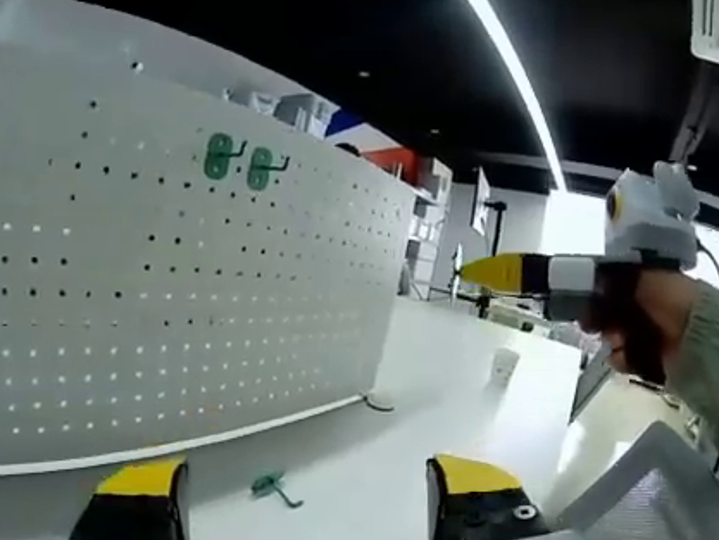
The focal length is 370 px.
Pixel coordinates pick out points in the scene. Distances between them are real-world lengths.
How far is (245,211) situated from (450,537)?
1.100 ft

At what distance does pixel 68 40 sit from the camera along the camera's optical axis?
61.41 inches

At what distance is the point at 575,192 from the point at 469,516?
20.108 ft

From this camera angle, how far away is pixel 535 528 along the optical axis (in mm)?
64

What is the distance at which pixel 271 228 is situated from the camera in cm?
38.1

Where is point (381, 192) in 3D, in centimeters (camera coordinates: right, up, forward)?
(3.4, 11.3, 52.9)

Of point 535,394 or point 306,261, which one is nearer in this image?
point 306,261

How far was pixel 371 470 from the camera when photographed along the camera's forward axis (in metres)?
0.396

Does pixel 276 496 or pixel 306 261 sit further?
pixel 306 261

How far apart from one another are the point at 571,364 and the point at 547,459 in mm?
951

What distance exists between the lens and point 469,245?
537.8 cm

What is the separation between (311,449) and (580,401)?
770 mm

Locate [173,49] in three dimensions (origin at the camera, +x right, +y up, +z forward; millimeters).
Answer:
(-1403, 1817, 2263)

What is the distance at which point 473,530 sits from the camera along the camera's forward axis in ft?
0.225

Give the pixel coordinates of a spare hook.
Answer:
(273, 485)

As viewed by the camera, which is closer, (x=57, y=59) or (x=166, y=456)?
(x=57, y=59)

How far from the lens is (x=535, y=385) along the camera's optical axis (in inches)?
35.22

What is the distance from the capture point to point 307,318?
1.495 ft
